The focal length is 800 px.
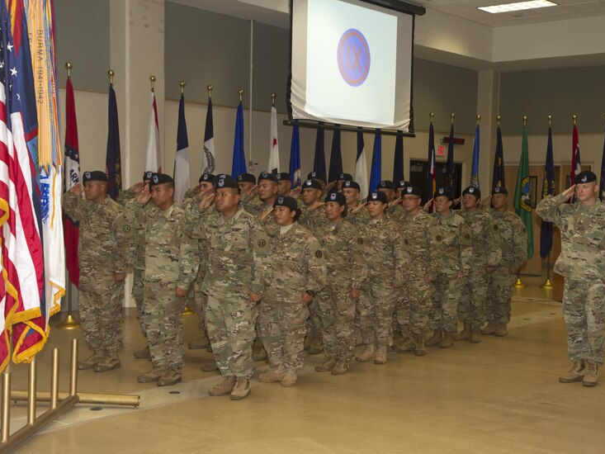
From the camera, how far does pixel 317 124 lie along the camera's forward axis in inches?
417

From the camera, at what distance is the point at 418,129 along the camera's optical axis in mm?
14012

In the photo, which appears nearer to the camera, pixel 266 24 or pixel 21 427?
pixel 21 427

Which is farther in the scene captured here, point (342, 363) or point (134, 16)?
point (134, 16)

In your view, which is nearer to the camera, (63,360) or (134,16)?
(63,360)

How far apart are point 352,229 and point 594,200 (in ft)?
6.33

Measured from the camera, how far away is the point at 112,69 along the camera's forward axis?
942 centimetres

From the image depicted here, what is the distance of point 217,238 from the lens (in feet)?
18.8

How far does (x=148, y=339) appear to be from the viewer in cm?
601

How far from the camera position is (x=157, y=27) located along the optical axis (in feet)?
31.5

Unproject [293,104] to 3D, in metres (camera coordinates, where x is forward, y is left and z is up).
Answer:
(10.22, 0.12, 1.56)

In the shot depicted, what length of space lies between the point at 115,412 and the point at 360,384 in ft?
6.30

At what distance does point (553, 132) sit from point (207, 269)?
34.1 feet

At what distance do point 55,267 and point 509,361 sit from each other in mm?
4430

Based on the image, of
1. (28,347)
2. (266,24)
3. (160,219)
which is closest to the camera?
(28,347)

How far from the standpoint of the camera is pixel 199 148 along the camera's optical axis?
10489mm

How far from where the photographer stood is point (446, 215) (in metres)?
8.11

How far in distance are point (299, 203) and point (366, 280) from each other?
176 centimetres

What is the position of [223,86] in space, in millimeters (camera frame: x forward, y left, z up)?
(10740, 1060, 1883)

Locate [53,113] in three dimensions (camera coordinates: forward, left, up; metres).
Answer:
(4.32, 1.34, 0.61)

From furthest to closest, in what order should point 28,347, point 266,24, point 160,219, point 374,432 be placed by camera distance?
point 266,24
point 160,219
point 374,432
point 28,347

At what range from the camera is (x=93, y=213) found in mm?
6621

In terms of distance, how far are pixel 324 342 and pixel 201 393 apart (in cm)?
133
